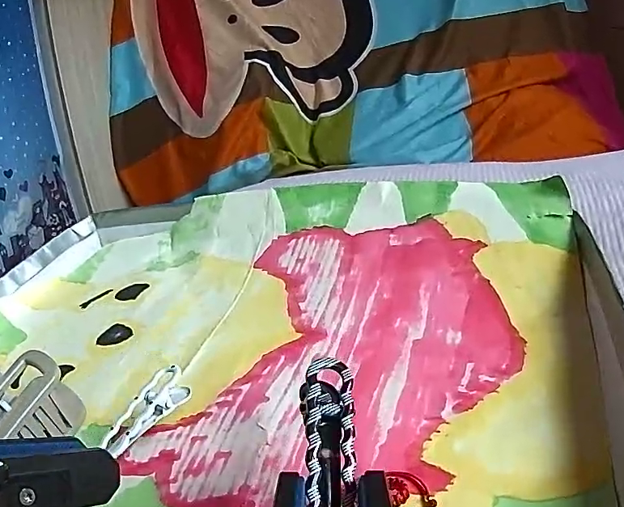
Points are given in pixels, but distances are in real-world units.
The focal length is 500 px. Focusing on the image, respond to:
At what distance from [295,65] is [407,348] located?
1.175 meters

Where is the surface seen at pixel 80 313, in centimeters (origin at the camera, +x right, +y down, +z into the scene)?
(-14.5, 3.2, 28.7)

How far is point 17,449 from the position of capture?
4.87 inches

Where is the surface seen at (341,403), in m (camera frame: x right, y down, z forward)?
(0.008, 0.040, 0.128)

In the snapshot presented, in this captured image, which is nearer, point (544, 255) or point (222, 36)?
point (544, 255)

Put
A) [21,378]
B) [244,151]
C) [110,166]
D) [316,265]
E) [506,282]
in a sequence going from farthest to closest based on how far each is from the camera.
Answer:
[110,166], [244,151], [316,265], [506,282], [21,378]

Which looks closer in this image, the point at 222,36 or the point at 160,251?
the point at 160,251

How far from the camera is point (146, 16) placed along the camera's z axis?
1.240 metres

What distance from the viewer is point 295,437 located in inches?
6.78

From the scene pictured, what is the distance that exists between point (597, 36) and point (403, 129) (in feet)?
2.243

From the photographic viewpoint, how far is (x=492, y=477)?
14.2cm

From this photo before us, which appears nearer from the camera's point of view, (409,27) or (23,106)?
(23,106)

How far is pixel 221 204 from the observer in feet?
1.077

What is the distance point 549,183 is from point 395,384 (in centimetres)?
15.3

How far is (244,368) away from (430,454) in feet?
0.308

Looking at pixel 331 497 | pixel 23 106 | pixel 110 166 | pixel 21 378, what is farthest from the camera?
pixel 110 166

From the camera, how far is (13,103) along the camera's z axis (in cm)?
92.7

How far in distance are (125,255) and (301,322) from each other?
166 mm

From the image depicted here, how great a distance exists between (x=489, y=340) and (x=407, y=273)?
0.062 m

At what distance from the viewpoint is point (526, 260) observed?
0.237 m

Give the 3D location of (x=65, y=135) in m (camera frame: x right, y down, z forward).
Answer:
(-0.625, -0.333, 1.155)

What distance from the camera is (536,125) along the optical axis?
98.4cm

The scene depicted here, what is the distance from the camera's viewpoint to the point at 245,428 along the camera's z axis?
0.179 metres
